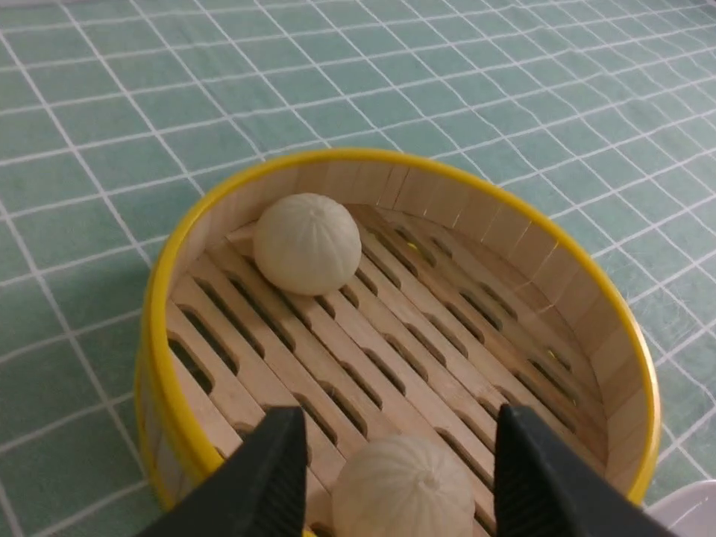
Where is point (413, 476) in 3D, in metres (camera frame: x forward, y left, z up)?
(0.233, -0.019, -0.072)

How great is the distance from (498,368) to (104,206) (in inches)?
8.23

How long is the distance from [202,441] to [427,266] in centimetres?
15.8

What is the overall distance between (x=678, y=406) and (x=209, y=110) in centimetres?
31.7

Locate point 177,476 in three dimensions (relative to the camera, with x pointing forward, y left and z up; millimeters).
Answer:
(229, 61, -70)

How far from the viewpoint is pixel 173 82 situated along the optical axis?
1.389ft

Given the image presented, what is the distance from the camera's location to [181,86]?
0.42 meters

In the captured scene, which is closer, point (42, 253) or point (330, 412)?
point (330, 412)

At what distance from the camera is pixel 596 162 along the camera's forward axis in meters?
0.49

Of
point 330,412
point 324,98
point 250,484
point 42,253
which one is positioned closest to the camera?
point 250,484

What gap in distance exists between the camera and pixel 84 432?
26.5 centimetres

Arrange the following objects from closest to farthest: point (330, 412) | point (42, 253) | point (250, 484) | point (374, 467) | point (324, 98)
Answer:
point (250, 484), point (374, 467), point (330, 412), point (42, 253), point (324, 98)

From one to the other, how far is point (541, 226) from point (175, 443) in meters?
0.22

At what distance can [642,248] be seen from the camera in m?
0.44

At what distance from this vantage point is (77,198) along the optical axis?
34.2 cm

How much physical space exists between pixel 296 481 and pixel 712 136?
576mm

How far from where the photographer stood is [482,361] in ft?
1.00

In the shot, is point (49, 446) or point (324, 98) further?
point (324, 98)

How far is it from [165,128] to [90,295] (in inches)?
5.01

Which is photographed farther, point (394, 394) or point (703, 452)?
point (703, 452)

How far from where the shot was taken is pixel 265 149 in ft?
1.32

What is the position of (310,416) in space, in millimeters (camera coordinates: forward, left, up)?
(266, 19, -59)

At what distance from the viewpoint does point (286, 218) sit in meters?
0.31
